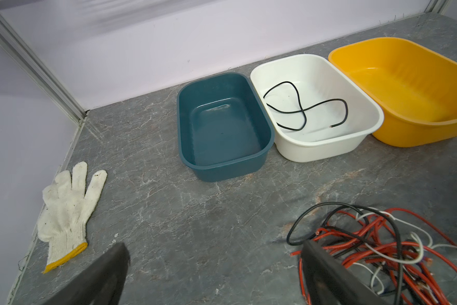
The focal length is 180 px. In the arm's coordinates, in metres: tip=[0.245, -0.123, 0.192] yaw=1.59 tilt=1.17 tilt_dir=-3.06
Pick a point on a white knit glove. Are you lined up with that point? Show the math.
White knit glove: pixel (64, 217)
Where the gripper would land if lowered vertically: (231, 289)
Gap right in the image ≈ -0.312 m
Gap up in the image ≈ 0.113 m
Image right, in the arm's axes = (cos(yaw), sin(yaw)) = (cos(1.59), sin(1.59)) = (-0.019, 1.000)
Image up, in the arm's axes = (-sin(yaw), cos(yaw)) = (-1.000, -0.019)
Move = gap right * image right + gap up * image up = -0.312 * (-0.019, 1.000) + 0.113 * (-1.000, -0.019) = (-0.107, -0.314) m
Target = tip + move = (0.245, -0.123) + (-0.107, -0.314) = (0.138, -0.437) m
Length of the move = sqrt((-0.107)^2 + (-0.314)^2) = 0.332 m
Lined up (within 0.02 m)? 0.332 >= 0.02, so no
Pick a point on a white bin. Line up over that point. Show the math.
White bin: pixel (320, 82)
Where the gripper would land if lowered vertically: (231, 289)
Gap right in the image ≈ 0.234 m
Gap up in the image ≈ 0.342 m
Image right, in the arm's axes = (cos(yaw), sin(yaw)) = (cos(1.59), sin(1.59)) = (-0.019, 1.000)
Image up, in the arm's axes = (-sin(yaw), cos(yaw)) = (-1.000, -0.019)
Move = gap right * image right + gap up * image up = 0.234 * (-0.019, 1.000) + 0.342 * (-1.000, -0.019) = (-0.346, 0.228) m
Target = tip + move = (0.245, -0.123) + (-0.346, 0.228) = (-0.101, 0.105) m
Length of the move = sqrt((-0.346)^2 + 0.228^2) = 0.414 m
Lined up already (within 0.02 m)? 0.414 >= 0.02, so no
